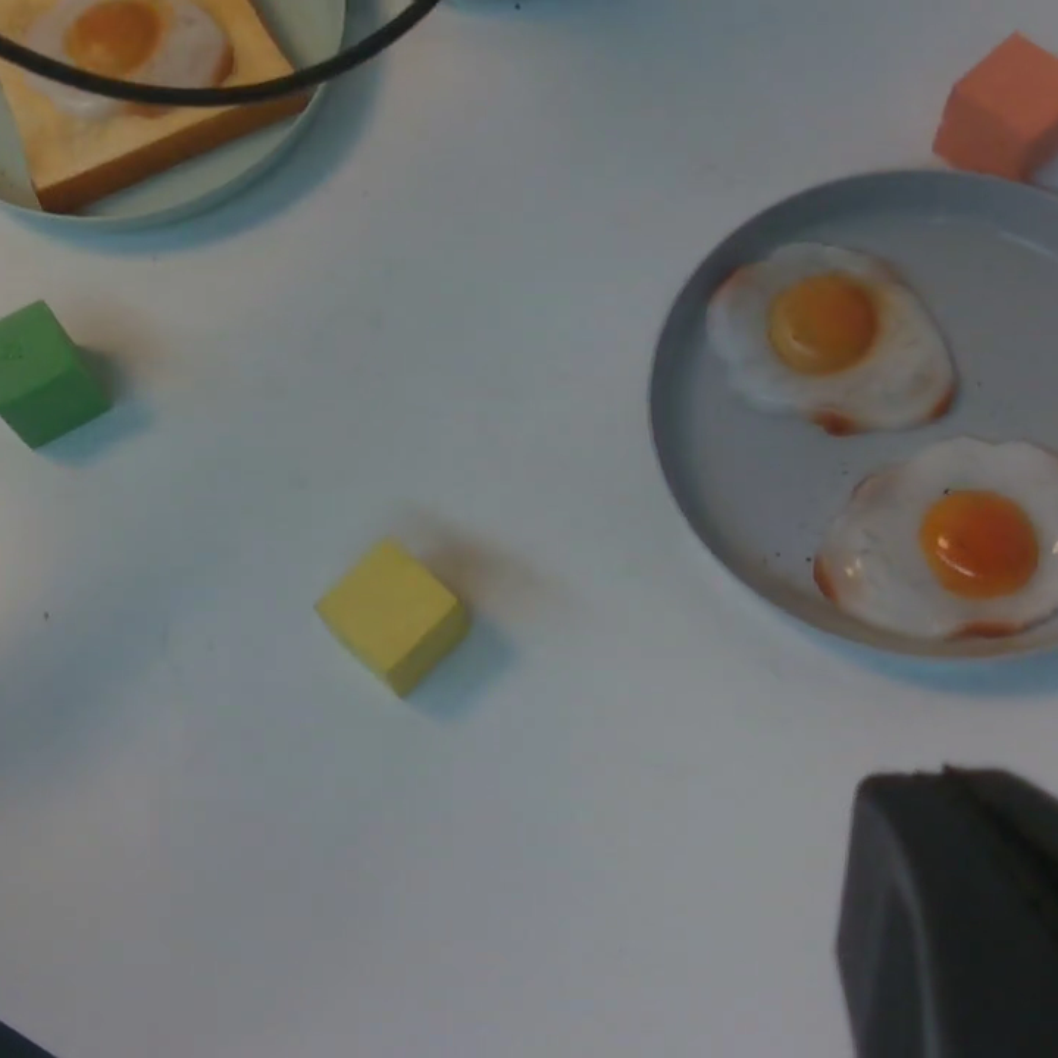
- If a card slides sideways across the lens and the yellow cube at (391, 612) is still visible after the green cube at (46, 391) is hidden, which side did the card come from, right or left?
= left
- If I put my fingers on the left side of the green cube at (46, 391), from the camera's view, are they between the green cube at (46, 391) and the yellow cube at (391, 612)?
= no
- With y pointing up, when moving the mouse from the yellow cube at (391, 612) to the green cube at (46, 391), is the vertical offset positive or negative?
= positive
